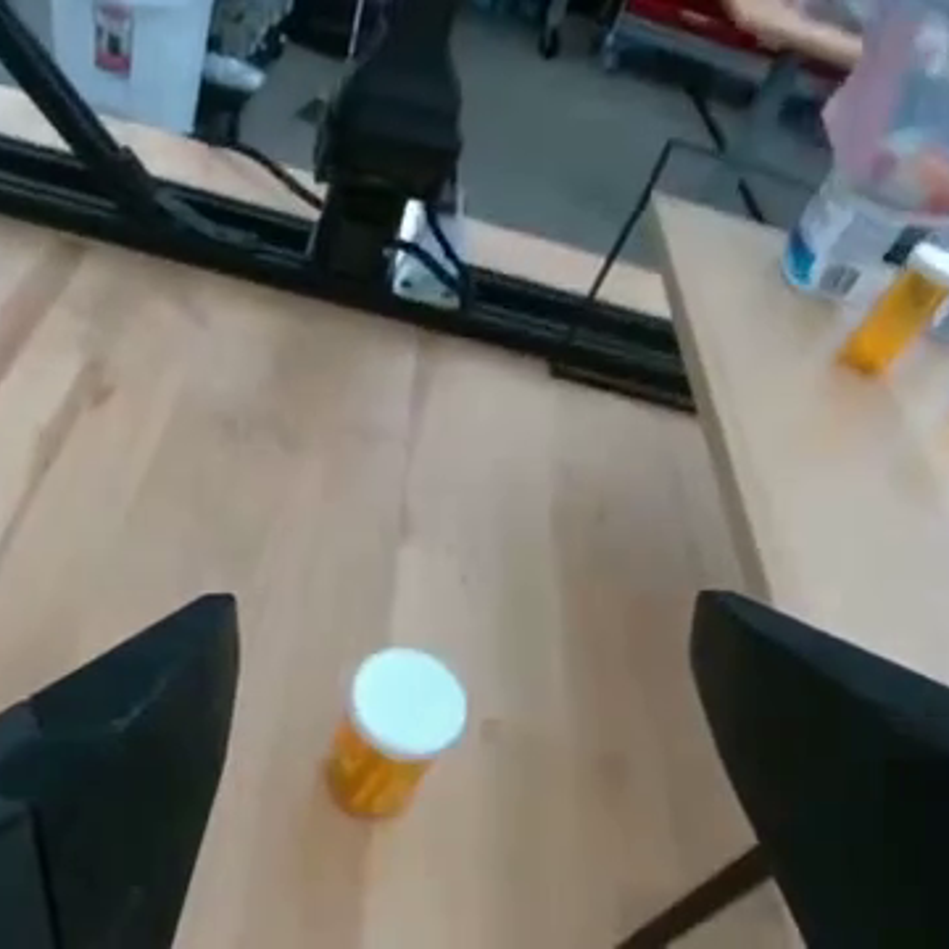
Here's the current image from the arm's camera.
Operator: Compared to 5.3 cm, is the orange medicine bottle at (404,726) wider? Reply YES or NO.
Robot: NO
